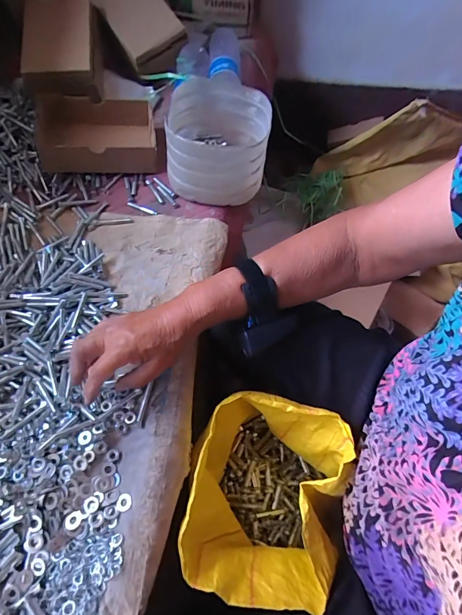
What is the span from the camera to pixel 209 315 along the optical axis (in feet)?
1.225

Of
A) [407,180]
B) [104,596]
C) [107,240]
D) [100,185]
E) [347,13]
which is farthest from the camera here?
[407,180]

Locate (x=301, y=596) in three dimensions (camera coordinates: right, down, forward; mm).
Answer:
(81, 335, 400)

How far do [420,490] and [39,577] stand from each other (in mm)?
371

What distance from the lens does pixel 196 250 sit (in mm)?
542

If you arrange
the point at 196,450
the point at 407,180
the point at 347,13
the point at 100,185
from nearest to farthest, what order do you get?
the point at 196,450
the point at 100,185
the point at 347,13
the point at 407,180

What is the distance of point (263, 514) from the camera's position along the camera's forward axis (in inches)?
21.64

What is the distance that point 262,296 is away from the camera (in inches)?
15.08

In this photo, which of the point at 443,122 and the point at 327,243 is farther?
the point at 443,122

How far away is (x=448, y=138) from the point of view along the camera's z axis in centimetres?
98.3

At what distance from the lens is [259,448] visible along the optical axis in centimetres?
60.1

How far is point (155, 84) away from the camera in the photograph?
2.372ft

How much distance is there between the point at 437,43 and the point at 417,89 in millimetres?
113

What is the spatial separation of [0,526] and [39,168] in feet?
1.816

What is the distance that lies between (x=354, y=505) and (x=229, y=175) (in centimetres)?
46.6

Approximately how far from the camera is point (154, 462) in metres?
0.387

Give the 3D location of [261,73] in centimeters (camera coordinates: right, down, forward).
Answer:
(7.8, -59.9, 92.1)

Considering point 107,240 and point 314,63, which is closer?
point 107,240

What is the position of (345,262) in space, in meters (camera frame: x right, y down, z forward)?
(0.125, -0.049, 0.389)

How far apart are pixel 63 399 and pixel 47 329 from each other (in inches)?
4.55

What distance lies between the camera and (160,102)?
729 millimetres

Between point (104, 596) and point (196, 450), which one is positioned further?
point (196, 450)

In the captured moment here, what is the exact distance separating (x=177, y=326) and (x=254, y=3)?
0.832 metres
